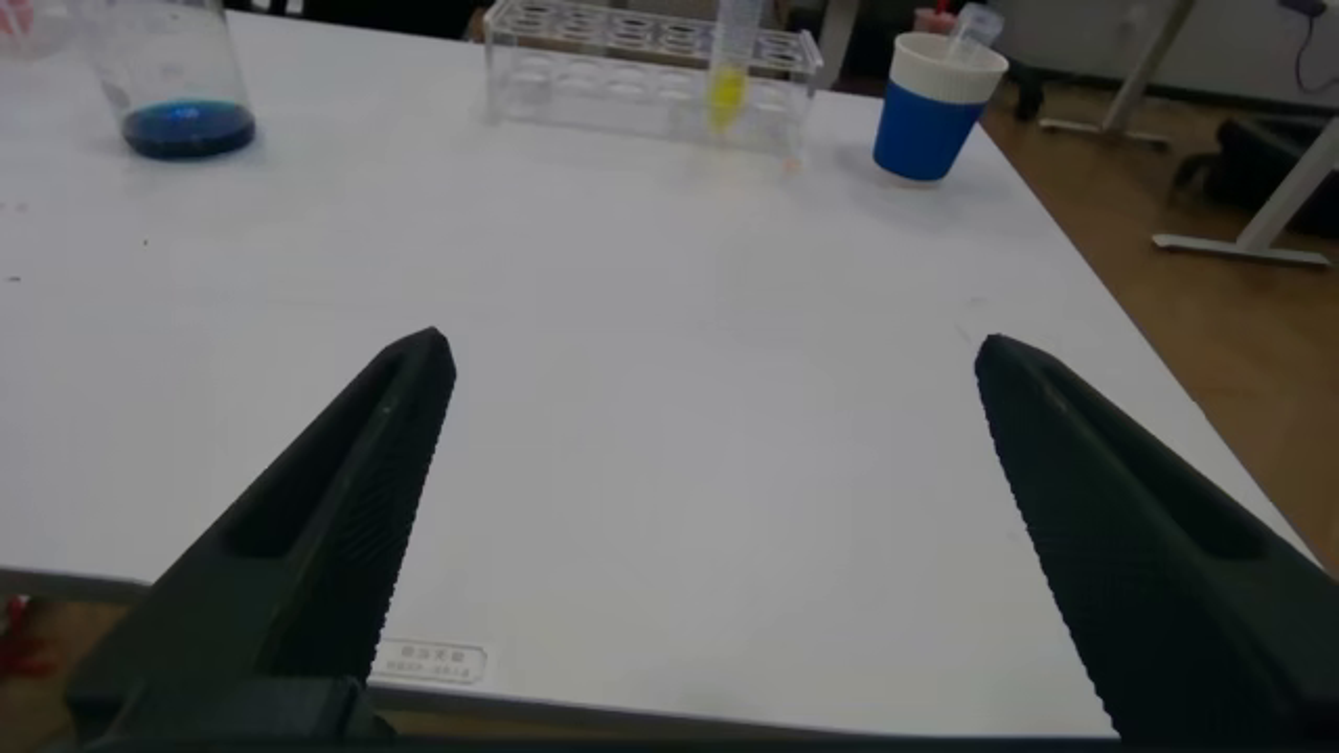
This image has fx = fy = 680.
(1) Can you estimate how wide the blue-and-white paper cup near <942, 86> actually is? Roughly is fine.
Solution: approx. 64 mm
